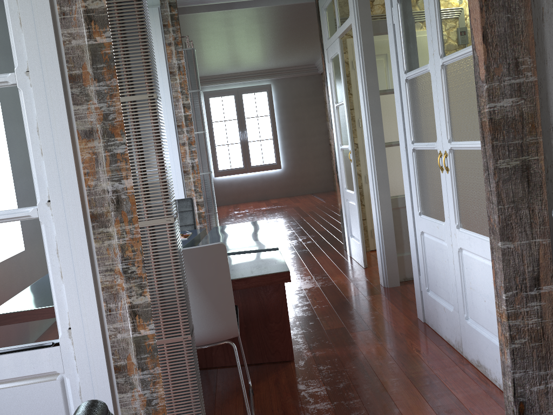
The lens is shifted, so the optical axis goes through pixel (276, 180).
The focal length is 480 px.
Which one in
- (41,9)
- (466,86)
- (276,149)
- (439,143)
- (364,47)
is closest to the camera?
(41,9)

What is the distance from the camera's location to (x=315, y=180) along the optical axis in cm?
1144

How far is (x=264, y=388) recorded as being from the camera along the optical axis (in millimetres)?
2557

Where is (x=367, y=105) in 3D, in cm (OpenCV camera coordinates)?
(73, -60, 383)

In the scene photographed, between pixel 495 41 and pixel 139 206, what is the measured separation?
1.26 metres

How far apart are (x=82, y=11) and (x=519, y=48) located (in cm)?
140

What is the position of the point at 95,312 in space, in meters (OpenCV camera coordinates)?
(-0.60, 0.43, 1.57)

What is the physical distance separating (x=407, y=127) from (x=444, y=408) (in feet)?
5.24

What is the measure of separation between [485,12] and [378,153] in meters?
2.35

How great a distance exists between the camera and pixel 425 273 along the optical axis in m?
3.04

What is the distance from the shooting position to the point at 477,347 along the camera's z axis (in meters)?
2.45

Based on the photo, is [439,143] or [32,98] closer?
[32,98]

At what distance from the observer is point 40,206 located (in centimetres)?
155

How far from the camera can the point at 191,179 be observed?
4.66 m

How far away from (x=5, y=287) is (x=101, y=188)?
462mm

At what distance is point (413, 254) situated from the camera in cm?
315

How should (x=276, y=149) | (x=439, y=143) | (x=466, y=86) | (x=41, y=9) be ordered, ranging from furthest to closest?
(x=276, y=149) > (x=439, y=143) > (x=466, y=86) > (x=41, y=9)

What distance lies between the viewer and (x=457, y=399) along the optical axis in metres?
2.24

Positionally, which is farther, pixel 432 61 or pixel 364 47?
pixel 364 47

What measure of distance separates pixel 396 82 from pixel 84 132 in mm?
2120

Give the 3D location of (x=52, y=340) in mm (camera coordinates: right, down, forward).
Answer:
(-746, 531, 1594)

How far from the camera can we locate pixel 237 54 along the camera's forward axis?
346 inches

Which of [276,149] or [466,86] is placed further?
[276,149]
